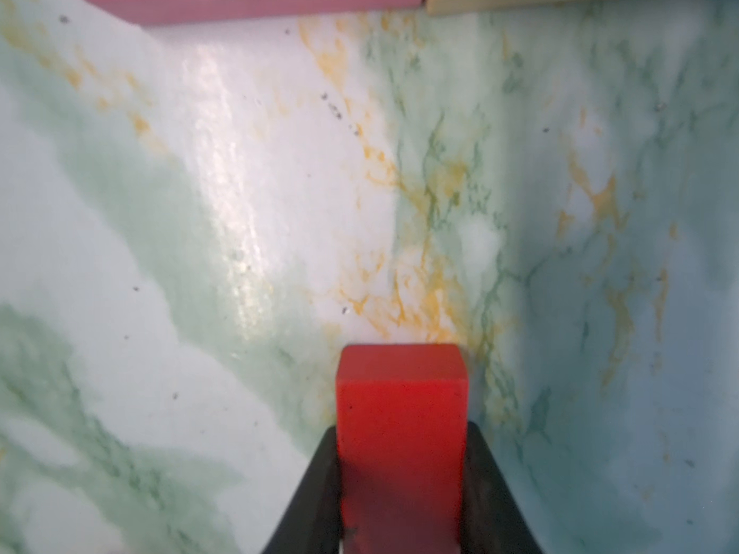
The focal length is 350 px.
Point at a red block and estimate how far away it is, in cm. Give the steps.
Location: (402, 386)
Edge pixels: (339, 456), (463, 456)
Apparent size = 463 - 339 = 124 px
Physical size: about 2.8 cm
Distance = focal length * physical size / apparent size = 350 * 2.8 / 124 = 7.9 cm
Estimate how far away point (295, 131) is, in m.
0.079
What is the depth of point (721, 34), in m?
0.077
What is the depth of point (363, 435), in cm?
8.0
